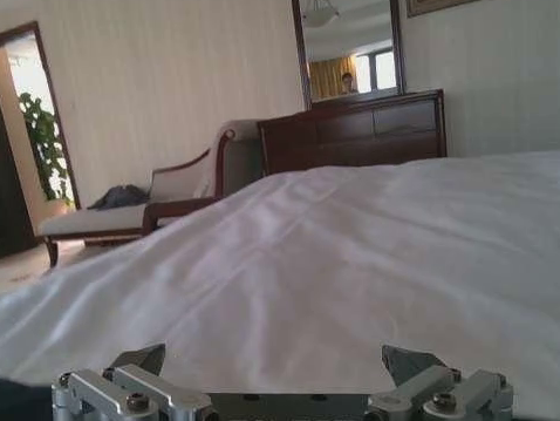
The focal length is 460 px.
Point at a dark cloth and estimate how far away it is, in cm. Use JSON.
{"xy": [121, 197], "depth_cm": 378.8}
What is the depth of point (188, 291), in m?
0.471
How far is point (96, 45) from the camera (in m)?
3.934
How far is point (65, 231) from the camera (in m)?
3.629
